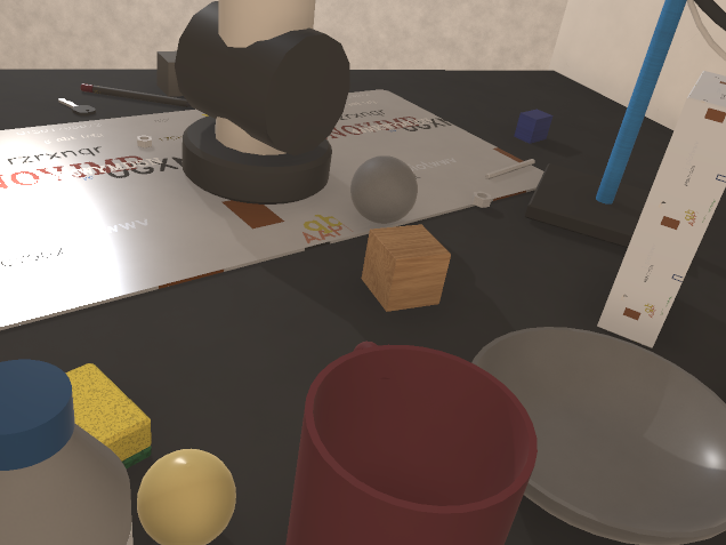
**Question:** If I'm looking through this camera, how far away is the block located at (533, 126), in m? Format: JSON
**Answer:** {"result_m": 0.832}

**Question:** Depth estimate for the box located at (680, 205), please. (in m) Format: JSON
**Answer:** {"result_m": 0.462}

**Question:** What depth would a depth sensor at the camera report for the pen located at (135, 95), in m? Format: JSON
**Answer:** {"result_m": 0.772}

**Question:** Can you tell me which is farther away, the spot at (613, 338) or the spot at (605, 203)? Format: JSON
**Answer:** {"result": "spot at (605, 203)"}

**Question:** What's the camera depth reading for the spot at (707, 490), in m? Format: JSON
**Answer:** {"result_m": 0.378}

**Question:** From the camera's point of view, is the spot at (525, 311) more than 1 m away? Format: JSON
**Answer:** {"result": false}

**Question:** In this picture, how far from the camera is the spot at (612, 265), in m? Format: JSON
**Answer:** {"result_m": 0.611}

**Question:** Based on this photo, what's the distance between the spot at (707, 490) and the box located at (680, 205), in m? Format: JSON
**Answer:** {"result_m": 0.182}

